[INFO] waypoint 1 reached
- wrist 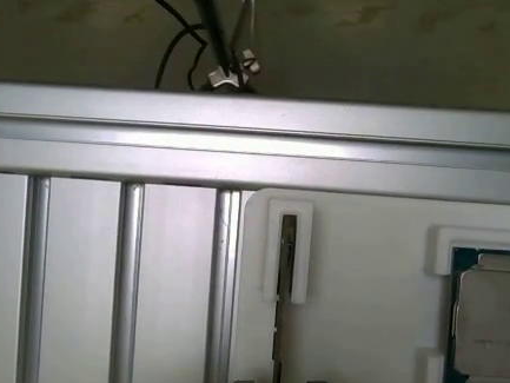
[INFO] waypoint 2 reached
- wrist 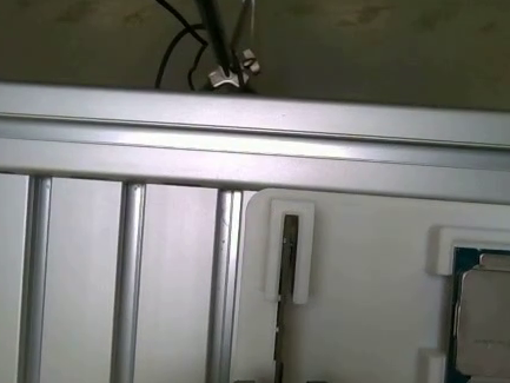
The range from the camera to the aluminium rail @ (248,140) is 19.1 centimetres.
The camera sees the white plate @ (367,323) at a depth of 17.5 centimetres.
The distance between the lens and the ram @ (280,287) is 15.9 centimetres.
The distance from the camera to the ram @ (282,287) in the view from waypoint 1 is 15.9 centimetres.
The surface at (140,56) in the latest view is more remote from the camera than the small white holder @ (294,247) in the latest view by 91.3 centimetres.
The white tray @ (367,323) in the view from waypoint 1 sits 17.5 centimetres from the camera.
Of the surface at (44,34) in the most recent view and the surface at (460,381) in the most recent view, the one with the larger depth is the surface at (44,34) in the most recent view.
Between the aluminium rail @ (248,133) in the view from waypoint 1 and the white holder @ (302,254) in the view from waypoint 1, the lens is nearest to the white holder.
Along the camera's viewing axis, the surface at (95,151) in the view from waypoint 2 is 19.1 centimetres out.
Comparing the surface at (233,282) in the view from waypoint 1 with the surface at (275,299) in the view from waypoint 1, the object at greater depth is the surface at (233,282) in the view from waypoint 1.
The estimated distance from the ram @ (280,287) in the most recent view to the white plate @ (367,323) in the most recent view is 4.2 centimetres.
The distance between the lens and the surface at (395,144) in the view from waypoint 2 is 19.0 centimetres.
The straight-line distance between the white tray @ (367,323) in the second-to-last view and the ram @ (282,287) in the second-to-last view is 4.1 centimetres.
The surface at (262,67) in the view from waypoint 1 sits 106.5 centimetres from the camera.
